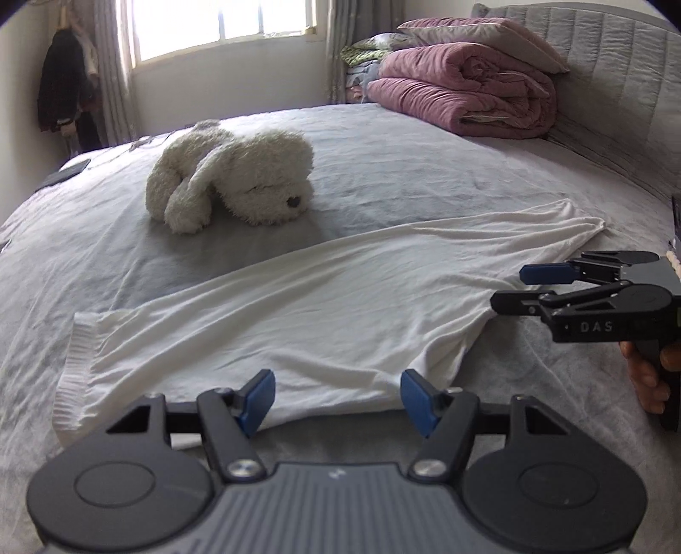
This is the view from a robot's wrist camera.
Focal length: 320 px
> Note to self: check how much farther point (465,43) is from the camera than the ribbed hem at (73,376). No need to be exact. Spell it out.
Five hundred four millimetres
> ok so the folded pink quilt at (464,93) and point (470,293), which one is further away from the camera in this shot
The folded pink quilt at (464,93)
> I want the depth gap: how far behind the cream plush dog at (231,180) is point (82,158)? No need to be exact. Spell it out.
Six hundred sixty millimetres
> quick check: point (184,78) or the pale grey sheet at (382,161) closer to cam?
The pale grey sheet at (382,161)
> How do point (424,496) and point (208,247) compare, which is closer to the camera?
Point (424,496)
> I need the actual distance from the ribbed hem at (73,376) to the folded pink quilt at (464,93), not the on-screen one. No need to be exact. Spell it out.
One thousand sixty-two millimetres
